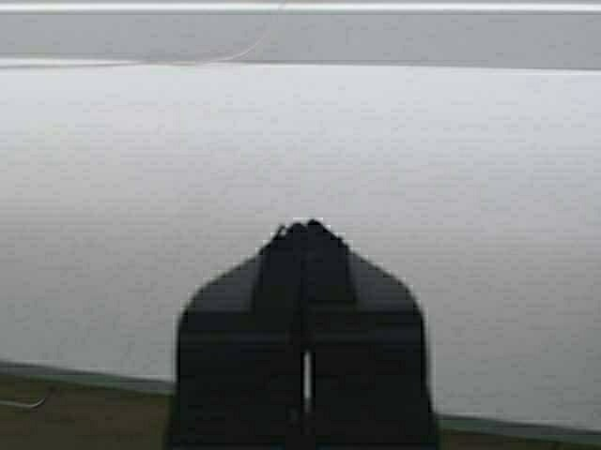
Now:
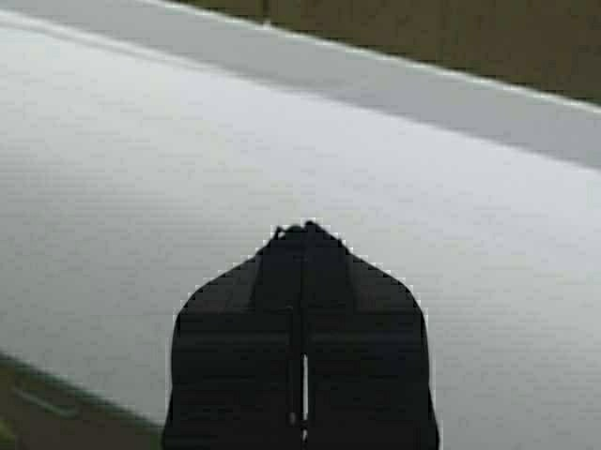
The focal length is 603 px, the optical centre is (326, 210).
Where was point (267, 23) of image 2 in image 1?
[163, 0]
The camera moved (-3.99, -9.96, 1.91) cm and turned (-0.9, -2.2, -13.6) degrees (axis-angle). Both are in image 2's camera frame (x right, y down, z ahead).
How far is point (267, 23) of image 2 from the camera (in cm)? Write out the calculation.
Same point in image 1: (163, 0)
Lens distortion: small
Without the rotation = (163, 0) rotated by (0.9, 2.2, 13.6) degrees = (241, -39)
Disparity in y = -39 - 23 = -62 px
Pixels from centre = -39 - 210 = -249 px
Depth = (focal length * move down - pixels from centre * move ahead) / disparity = (603 * (-9.96) - (-249) * 1.91) / (-62) = (-6005.88 - (-475.59)) / (-62) = -5530.29 / (-62) = 89.2 cm
